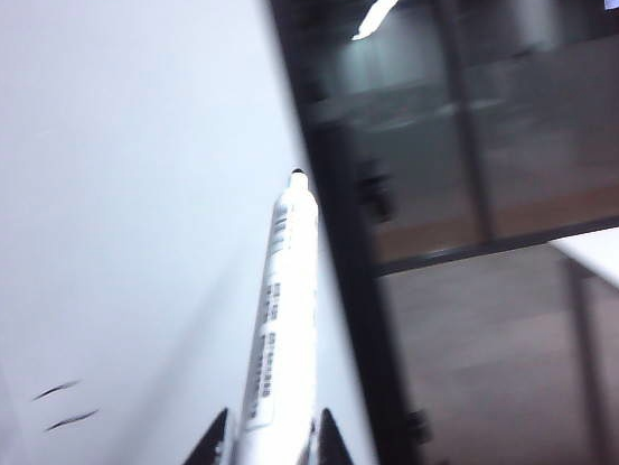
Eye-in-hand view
point <259, 91> observed depth ... 13.9 inches
shallower of point <462, 403> and point <532, 205> ... Point <462, 403>
point <375, 184> camera range ... 14.1 inches
camera distance difference point <606, 92> vs point <102, 24> ... 100.7 inches
range point <462, 403> to point <375, 184> ... 67.2 inches
point <127, 169> depth estimate ... 14.3 inches
point <532, 205> ↔ point <259, 91> distance ... 119.8 inches
